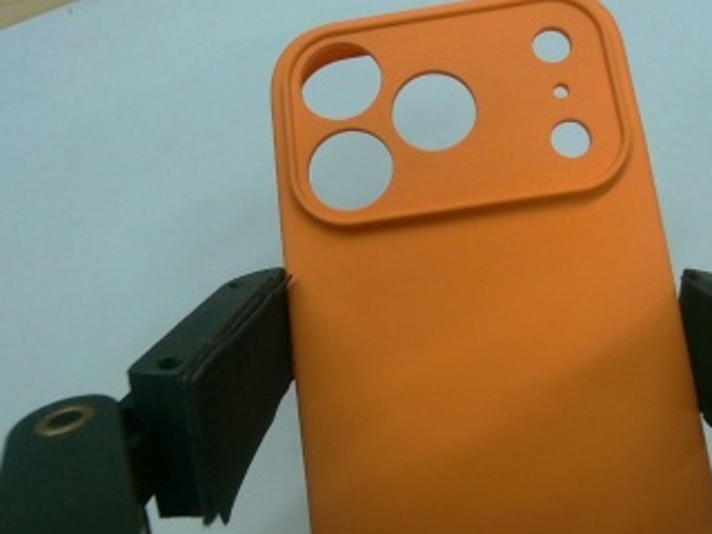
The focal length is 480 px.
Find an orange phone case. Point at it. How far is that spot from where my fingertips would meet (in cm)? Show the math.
Where the fingertips would meet: pixel (470, 299), depth ≈ 11.4 cm
Orange phone case: pixel (499, 410), depth ≈ 8.3 cm
Forward = object depth − fingertip depth = 8.3 − 11.4 = -3.1 cm
Right of the fingertips ≈ 0.2 cm
Down from the fingertips ≈ 1.7 cm
Total distance = √(forward² + right² + down²) = √((-3.1)² + 0.2² + 1.7²) = 3.5 cm
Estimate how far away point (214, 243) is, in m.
0.210
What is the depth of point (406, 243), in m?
0.087
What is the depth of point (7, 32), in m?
0.285
